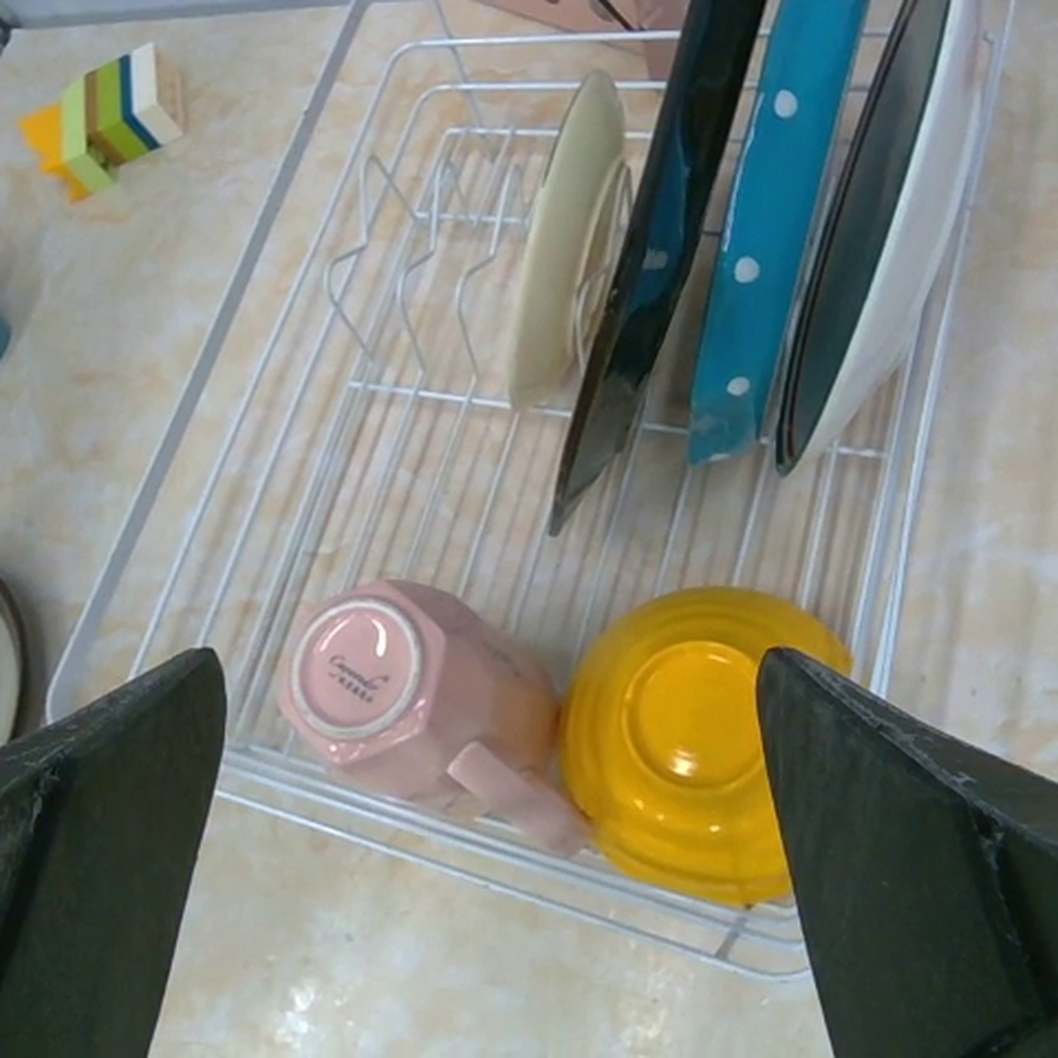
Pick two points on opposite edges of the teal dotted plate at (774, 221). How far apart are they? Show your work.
Real size: about 2.6 cm
Edge pixels: (726, 219), (809, 239)
Apparent size = sqrt((809 - 726)^2 + (239 - 219)^2) = 85 px
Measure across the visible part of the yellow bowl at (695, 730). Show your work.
Real size: about 11.8 cm
Edge pixels: (654, 884), (733, 588)
Apparent size = sqrt((733 - 654)^2 + (884 - 588)^2) = 306 px
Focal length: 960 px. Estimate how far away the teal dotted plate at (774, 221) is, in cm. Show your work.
Depth = focal length * real size / apparent size = 960 * 2.6 / 85 = 29.4 cm
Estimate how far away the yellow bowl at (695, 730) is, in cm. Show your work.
Depth = focal length * real size / apparent size = 960 * 11.8 / 306 = 37.0 cm
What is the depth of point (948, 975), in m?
0.086
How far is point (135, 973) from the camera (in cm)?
11.2
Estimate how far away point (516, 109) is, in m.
0.579
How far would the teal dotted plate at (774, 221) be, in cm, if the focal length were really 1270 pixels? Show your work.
Depth = focal length * real size / apparent size = 1270 * 2.6 / 85 = 38.8 cm
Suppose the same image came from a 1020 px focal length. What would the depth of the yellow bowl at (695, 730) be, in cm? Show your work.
Depth = focal length * real size / apparent size = 1020 * 11.8 / 306 = 39.3 cm
